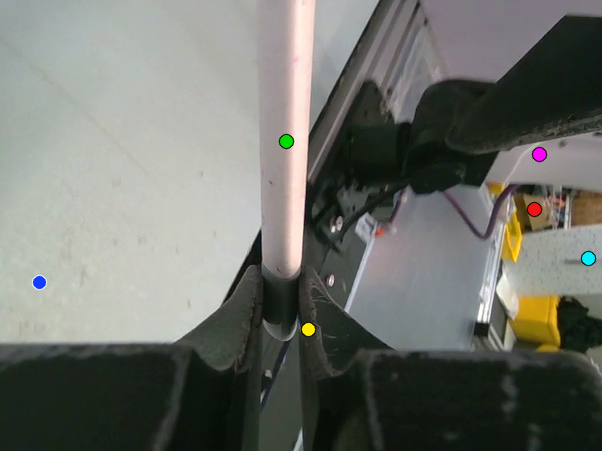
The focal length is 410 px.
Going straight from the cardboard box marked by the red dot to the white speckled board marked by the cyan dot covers 603 mm.
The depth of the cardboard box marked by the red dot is 3616 mm.
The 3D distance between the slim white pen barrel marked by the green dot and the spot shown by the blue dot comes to 181 mm.
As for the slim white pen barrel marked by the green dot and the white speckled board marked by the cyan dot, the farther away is the white speckled board.
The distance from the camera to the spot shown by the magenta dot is 316 mm.
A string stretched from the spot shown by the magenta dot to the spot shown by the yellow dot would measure 303 mm.
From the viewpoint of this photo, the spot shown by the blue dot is 209 mm away.
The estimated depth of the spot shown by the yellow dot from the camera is 88 mm.
